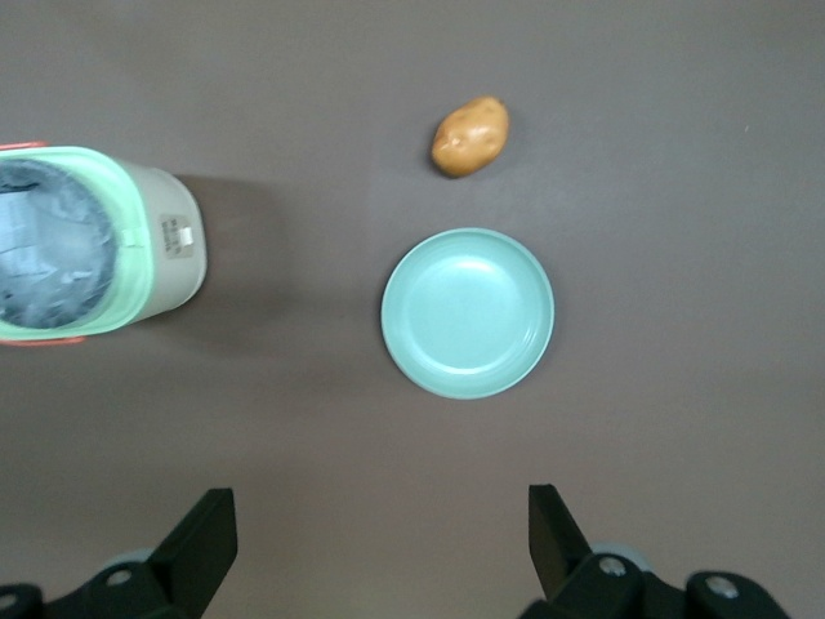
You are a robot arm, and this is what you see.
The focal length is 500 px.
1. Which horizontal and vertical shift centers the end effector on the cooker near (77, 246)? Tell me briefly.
Roughly 11 inches to the left and 3 inches up.
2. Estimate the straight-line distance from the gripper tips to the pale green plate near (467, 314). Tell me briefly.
17 inches, roughly.
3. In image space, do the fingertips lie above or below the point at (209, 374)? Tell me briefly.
In the image, the fingertips are below the point at (209, 374).
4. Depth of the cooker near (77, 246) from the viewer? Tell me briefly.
Somewhere near 16 inches.
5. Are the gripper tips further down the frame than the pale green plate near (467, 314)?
Yes.
